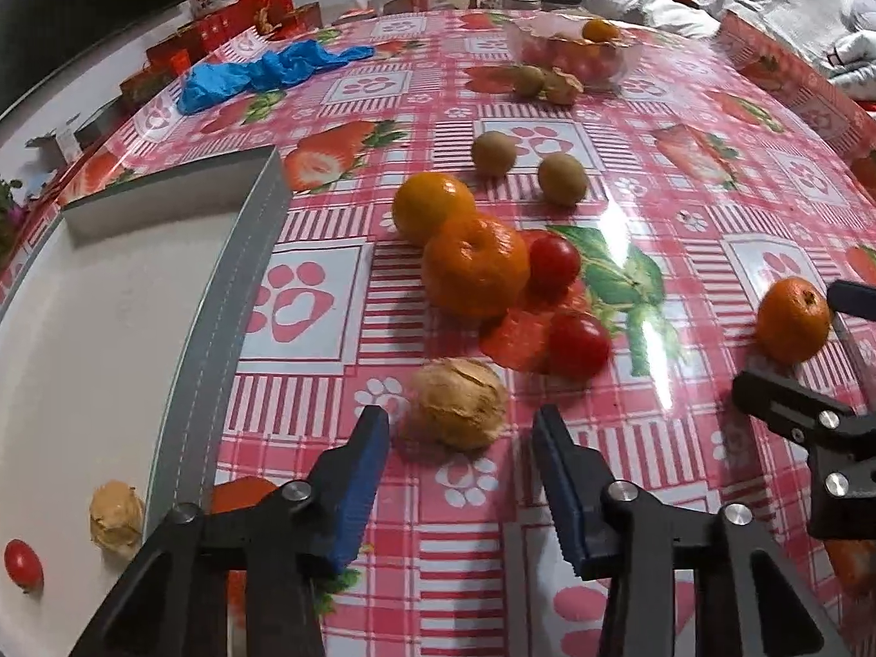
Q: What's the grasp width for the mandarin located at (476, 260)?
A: 0.04 m
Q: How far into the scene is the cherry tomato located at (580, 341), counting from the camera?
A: 0.13 m
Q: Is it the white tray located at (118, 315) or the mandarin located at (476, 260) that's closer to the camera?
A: the mandarin
